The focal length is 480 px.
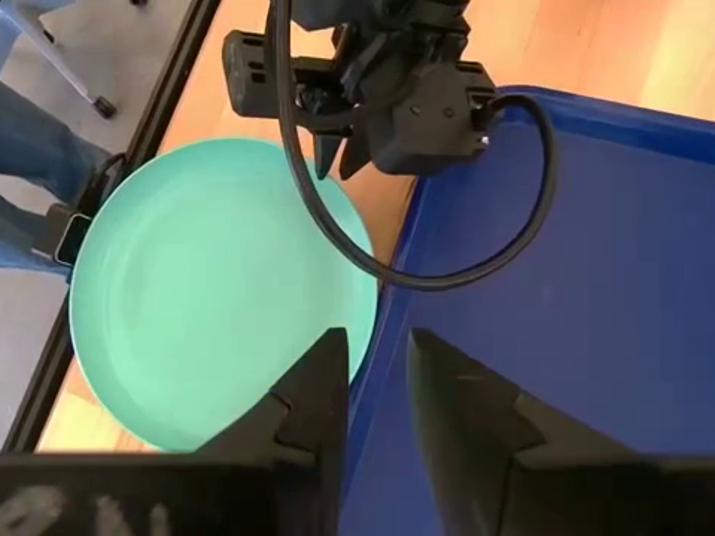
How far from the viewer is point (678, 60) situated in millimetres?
394

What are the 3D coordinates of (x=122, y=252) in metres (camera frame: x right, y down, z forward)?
(-0.193, -0.013, 0.383)

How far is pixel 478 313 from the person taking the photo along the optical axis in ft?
1.163

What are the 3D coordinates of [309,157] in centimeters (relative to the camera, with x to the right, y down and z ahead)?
(-4.1, -9.3, 40.3)

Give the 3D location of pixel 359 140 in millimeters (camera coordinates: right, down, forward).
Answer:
(1, -86, 327)

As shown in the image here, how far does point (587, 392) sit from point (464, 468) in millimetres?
302

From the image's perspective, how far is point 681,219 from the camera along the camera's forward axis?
0.361m

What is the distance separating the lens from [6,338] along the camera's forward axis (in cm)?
117.6

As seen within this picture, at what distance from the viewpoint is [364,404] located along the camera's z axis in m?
0.346

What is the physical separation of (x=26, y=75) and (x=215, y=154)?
50.20 inches

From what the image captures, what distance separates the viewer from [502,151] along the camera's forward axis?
393mm

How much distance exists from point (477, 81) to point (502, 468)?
0.239 metres

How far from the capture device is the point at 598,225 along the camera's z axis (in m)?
0.365

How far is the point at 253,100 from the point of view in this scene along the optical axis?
253 millimetres

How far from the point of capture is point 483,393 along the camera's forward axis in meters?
0.074

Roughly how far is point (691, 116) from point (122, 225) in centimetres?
45.5

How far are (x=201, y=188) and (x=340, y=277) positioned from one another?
0.141 meters

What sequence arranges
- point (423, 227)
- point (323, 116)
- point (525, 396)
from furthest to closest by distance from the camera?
1. point (423, 227)
2. point (323, 116)
3. point (525, 396)

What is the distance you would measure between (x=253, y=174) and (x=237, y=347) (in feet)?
0.477

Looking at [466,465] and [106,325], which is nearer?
[466,465]

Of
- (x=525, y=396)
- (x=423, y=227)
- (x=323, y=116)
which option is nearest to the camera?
(x=525, y=396)

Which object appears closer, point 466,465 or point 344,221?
point 466,465

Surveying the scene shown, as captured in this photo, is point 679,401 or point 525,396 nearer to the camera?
point 525,396
